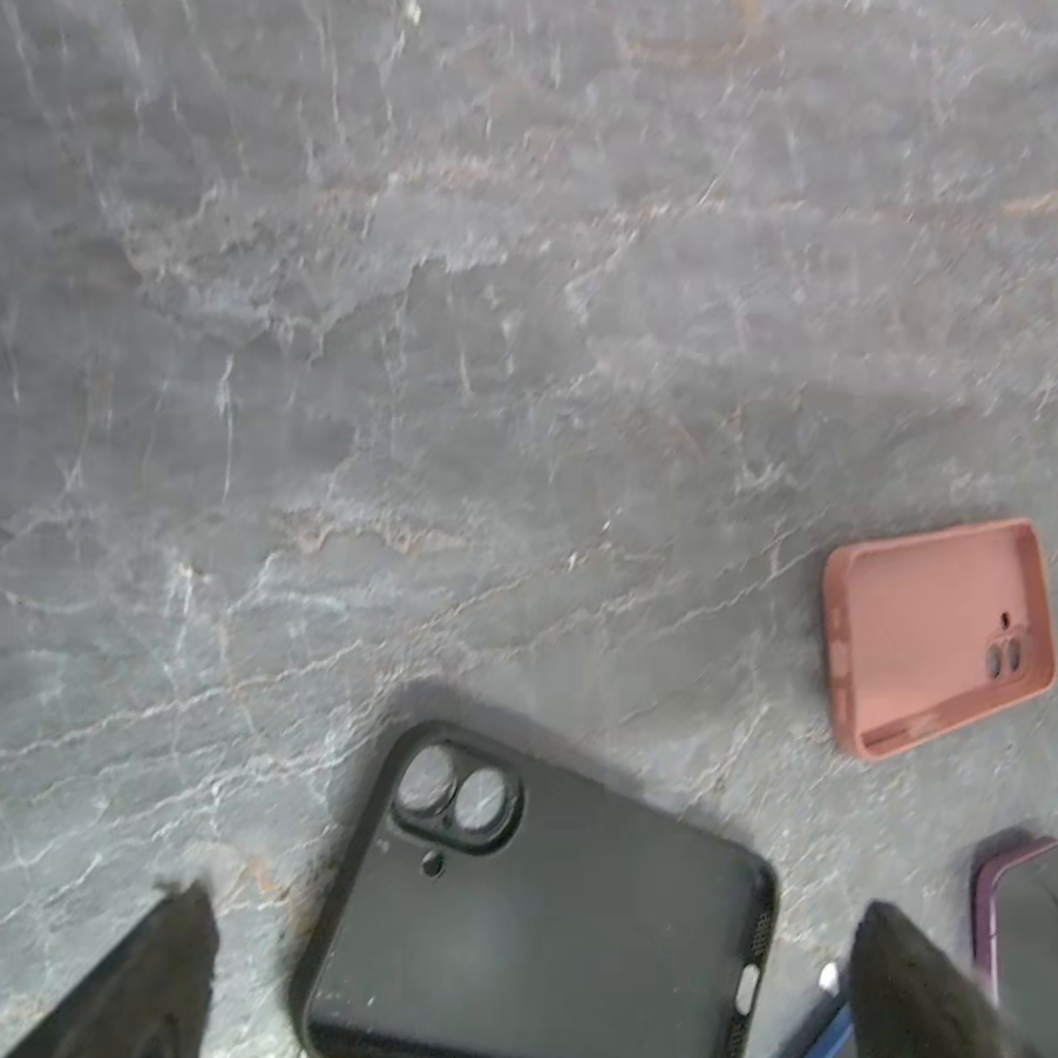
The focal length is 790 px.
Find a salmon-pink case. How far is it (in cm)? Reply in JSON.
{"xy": [941, 623], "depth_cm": 32.9}
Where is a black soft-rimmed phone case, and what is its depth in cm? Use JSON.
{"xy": [549, 960], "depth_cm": 21.8}
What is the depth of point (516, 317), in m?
0.22
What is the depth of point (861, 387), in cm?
31.4
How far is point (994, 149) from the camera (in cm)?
38.5
